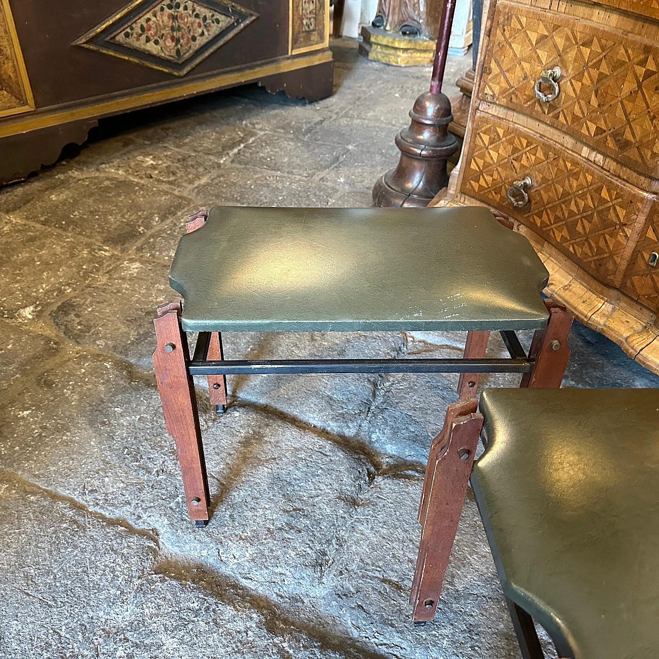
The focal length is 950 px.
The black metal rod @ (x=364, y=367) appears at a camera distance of 1.24 m.
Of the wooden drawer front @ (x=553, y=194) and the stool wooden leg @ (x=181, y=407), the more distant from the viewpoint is the wooden drawer front.
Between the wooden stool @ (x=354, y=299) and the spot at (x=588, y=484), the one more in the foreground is the spot at (x=588, y=484).
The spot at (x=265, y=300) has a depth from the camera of 1.19 m.
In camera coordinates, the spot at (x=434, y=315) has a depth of 1.17 m.
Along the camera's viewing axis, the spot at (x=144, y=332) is 1.79 m out.
